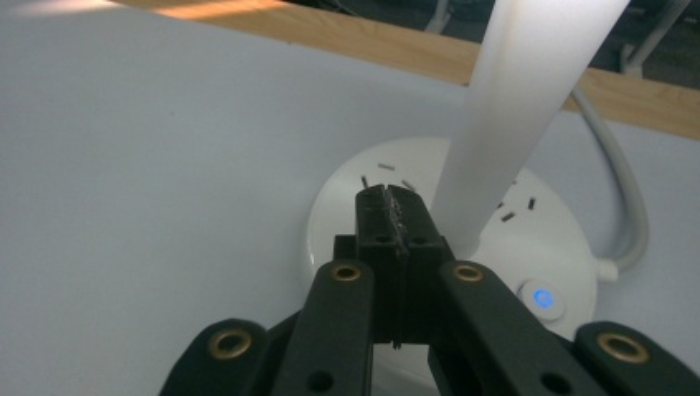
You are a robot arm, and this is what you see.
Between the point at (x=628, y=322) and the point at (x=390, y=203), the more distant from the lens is the point at (x=628, y=322).
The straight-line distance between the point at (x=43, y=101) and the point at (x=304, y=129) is 17.0 centimetres.
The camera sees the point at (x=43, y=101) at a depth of 22.8 centimetres.
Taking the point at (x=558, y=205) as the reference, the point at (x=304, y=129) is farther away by 6.6 centimetres.
